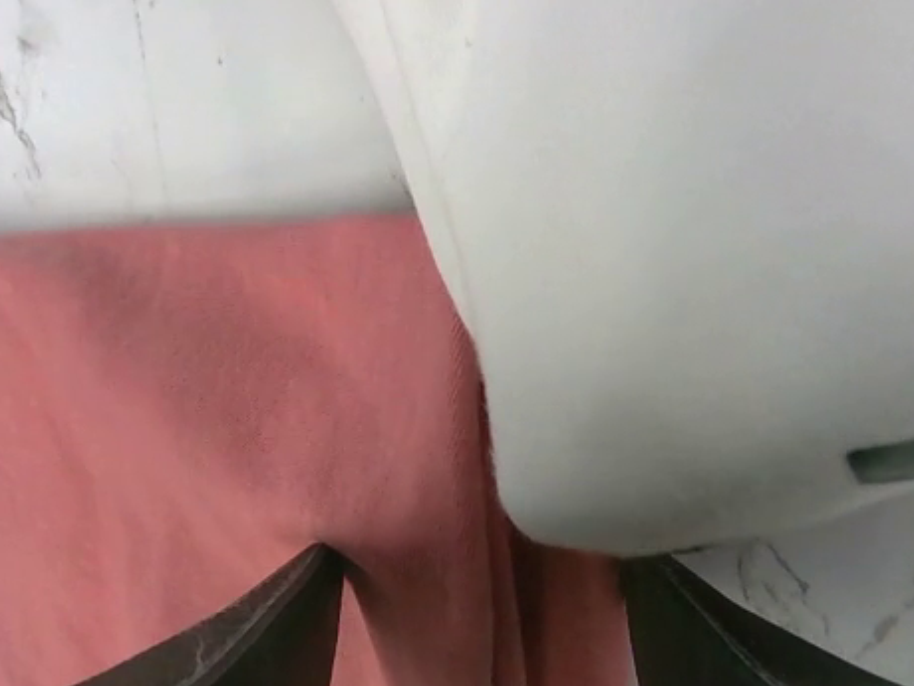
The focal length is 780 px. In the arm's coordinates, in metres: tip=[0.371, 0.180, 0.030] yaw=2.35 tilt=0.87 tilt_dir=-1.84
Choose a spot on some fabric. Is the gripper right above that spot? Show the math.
Fabric: pixel (120, 422)
Going straight down, the gripper lands at: (483, 563)
Error right in the image ≈ -0.095 m
Error up in the image ≈ 0.025 m
Image right, in the arm's axes = (cos(yaw), sin(yaw)) = (cos(2.35), sin(2.35)) = (-0.703, 0.711)
Image up, in the arm's axes = (-sin(yaw), cos(yaw)) = (-0.711, -0.703)
Move = error right × image right + error up × image up = -0.095 × (-0.703, 0.711) + 0.025 × (-0.711, -0.703) = (0.049, -0.085) m
Goal = tip + move = (0.371, 0.180) + (0.049, -0.085) = (0.420, 0.095) m
Distance to move = √(0.049² + (-0.085)²) = 0.098 m
Lined up (within 0.02 m)? 0.098 ≥ 0.02, so no
